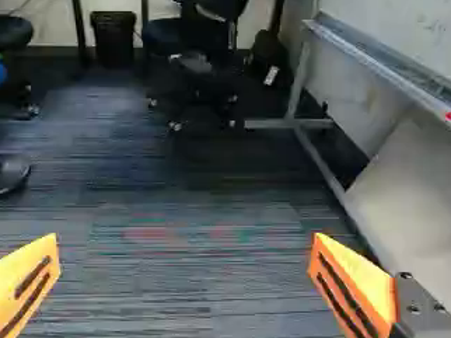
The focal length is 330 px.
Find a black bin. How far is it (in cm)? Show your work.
Pixel: (114, 27)
Opposite edges: (95, 39), (132, 39)
Size in the image = 132 - 95 = 37 px
Physical size ≈ 30.2 cm
Distance = focal length · physical size / size in the image = 330 · 30.2 / 37 = 269.4 cm
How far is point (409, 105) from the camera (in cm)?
136.0
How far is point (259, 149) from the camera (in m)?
1.898
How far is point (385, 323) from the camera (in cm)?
11.7
